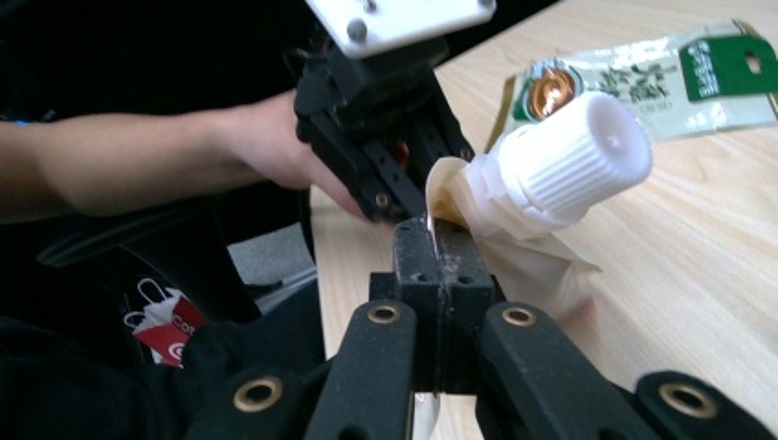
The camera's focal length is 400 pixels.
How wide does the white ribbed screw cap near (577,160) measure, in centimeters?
2.9 cm
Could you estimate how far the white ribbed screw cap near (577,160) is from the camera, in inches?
3.2 in
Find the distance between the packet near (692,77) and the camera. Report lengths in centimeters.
27.0 cm
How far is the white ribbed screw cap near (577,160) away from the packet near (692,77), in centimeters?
26.8 cm
